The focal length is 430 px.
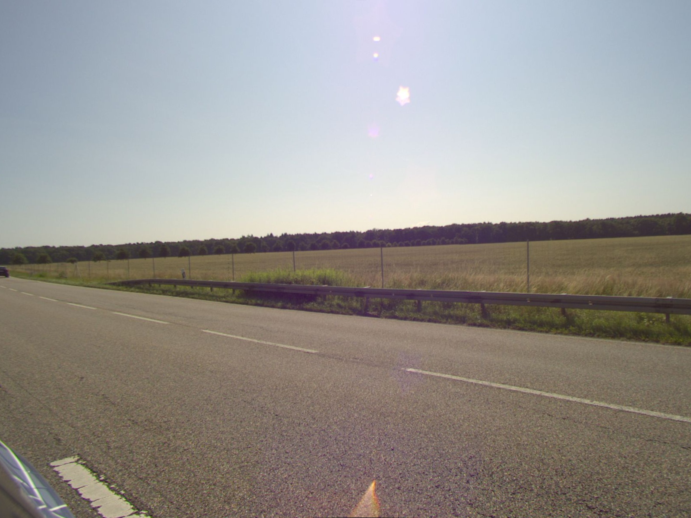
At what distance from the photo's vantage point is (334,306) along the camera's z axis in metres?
14.1

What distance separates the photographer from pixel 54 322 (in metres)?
12.6

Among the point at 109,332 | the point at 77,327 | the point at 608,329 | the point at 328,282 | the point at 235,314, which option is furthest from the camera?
the point at 328,282

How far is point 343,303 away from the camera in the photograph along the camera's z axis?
14.4 m

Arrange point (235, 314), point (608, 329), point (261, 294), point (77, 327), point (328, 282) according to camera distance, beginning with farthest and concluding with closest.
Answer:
1. point (261, 294)
2. point (328, 282)
3. point (235, 314)
4. point (77, 327)
5. point (608, 329)

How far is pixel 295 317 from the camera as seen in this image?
12.9 meters

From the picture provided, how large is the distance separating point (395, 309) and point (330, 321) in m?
2.20

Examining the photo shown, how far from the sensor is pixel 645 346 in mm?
7504

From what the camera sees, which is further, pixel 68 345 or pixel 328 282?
pixel 328 282

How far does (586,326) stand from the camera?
8941 mm

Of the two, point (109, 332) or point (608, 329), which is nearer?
point (608, 329)

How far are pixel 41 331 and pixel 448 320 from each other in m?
10.1

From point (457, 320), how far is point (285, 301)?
730cm

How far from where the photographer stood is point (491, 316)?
10.6 meters

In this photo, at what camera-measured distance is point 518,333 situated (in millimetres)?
9181

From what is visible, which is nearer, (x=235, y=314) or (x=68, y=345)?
(x=68, y=345)

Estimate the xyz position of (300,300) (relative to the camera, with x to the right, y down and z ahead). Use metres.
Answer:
(-1.63, 1.49, 15.95)

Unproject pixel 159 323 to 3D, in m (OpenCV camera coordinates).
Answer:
(-5.06, 1.71, 11.99)

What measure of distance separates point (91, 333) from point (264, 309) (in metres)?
6.05

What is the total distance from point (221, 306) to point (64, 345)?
8.29 m

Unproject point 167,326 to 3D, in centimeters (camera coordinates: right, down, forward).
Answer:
(-457, 170, 1135)

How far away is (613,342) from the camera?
7.97 metres

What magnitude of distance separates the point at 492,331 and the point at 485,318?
2.34 ft
